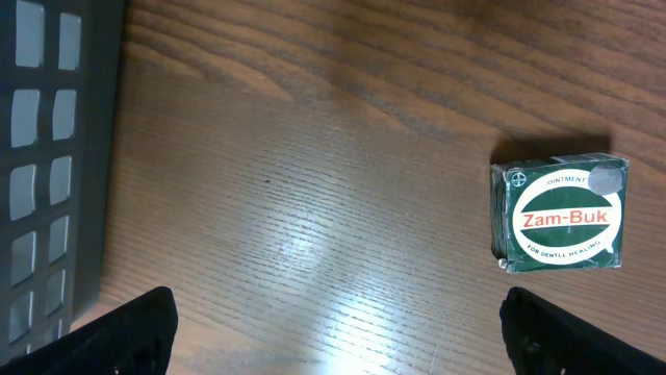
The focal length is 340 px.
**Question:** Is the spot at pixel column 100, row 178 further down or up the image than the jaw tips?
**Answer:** up

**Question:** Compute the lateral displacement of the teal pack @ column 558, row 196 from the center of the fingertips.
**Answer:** 4.8 in to the right

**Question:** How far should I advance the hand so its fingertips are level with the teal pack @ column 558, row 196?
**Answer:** 3.6 in

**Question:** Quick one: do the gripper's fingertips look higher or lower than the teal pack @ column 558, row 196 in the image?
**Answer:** lower

